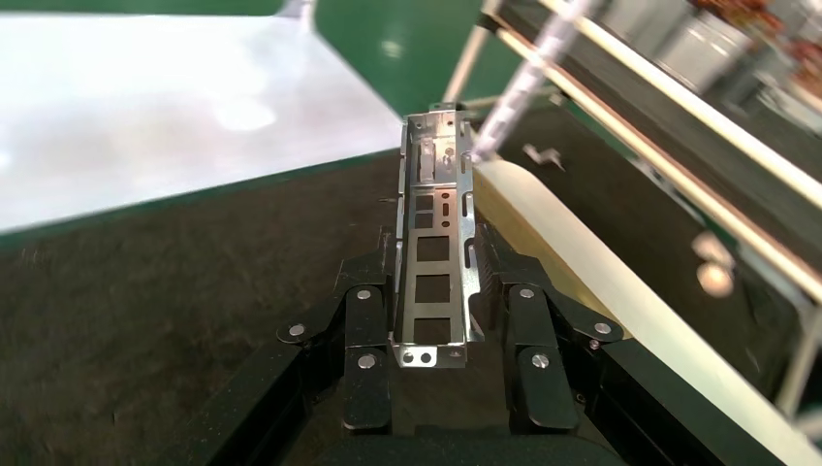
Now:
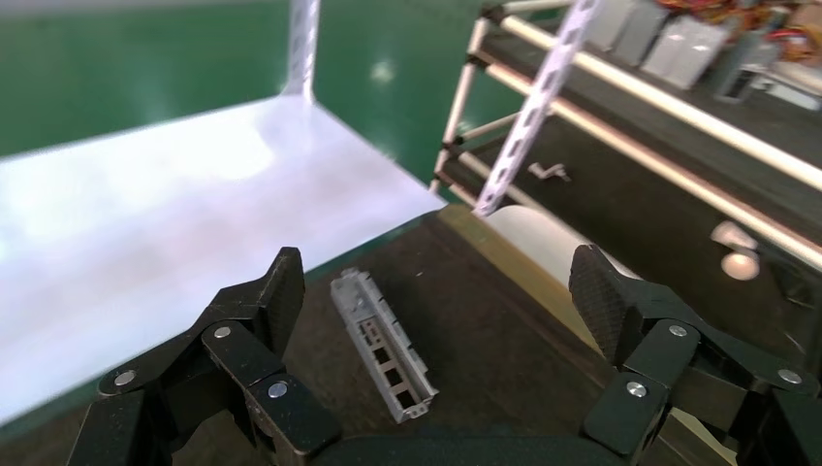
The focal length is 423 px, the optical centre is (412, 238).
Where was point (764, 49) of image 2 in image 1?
[783, 63]
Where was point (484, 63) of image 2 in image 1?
[496, 25]
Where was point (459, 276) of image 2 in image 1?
hidden
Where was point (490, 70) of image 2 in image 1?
[502, 34]
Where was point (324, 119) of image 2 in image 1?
[320, 50]
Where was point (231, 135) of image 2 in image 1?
[215, 41]
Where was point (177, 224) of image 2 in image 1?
[139, 119]
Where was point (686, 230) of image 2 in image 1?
[670, 237]
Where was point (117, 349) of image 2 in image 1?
hidden
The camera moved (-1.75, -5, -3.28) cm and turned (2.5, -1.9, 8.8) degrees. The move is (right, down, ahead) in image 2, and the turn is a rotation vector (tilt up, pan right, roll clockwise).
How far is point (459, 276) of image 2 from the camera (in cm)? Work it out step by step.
In image 1: hidden, so can't triangulate
Depth by eye ≈ 42.6 cm
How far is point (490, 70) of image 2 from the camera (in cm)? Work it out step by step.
In image 1: (502, 34)
Lens distortion: small
Corrected for the turn = (502, 34) rotated by (-2.5, 1.9, -8.8) degrees = (484, 43)
Shift in y = 43 − 70 = -27 px
Pixels from centre = 43 − 238 = -195 px
Depth = (focal length × move down − pixels from centre × move ahead) / shift = (423 × (-5) − (-195) × (-3.28)) / (-27) = (-2115 − 639.6) / (-27) = -2754.6 / (-27) = 102.0 cm
